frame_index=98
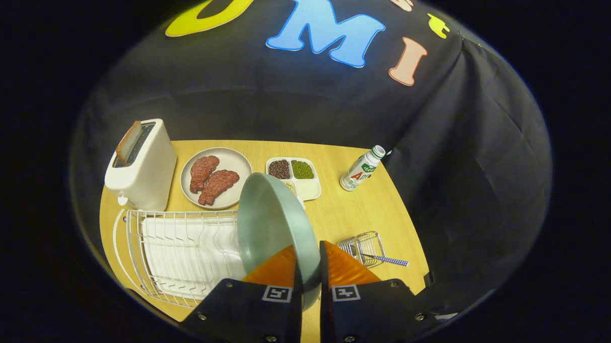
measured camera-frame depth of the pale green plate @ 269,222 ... 0.21 m
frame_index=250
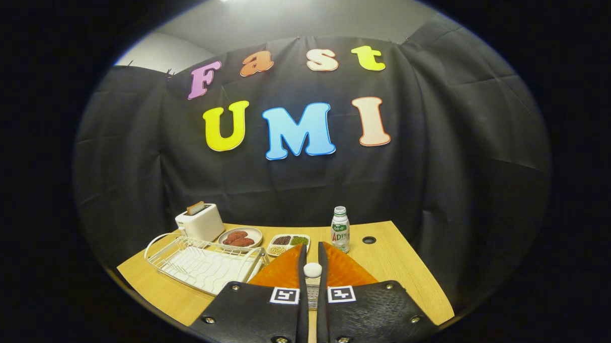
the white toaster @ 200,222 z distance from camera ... 0.54 m
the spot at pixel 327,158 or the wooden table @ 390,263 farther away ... The spot at pixel 327,158
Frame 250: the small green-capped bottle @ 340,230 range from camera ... 0.46 m
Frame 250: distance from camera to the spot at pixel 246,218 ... 0.82 m
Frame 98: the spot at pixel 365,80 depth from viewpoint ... 0.49 m
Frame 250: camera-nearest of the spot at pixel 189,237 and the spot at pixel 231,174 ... The spot at pixel 189,237
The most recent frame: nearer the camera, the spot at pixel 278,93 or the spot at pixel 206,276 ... The spot at pixel 206,276
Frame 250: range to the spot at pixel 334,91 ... 0.72 m
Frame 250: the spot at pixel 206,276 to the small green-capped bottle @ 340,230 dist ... 0.48 m
